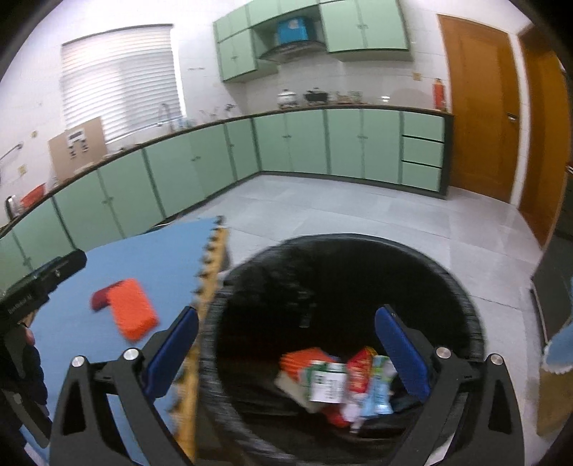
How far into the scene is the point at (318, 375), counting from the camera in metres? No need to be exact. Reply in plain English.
It's 0.3 m away.
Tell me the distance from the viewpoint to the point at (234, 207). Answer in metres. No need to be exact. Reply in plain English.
Somewhere near 1.9 m.
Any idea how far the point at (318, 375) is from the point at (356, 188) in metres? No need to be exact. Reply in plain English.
Roughly 1.9 m.
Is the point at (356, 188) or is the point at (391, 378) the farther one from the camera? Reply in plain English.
The point at (356, 188) is deeper.
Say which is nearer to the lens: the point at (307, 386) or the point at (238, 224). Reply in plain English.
The point at (307, 386) is closer.
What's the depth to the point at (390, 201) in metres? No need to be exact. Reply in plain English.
1.6 m or so.
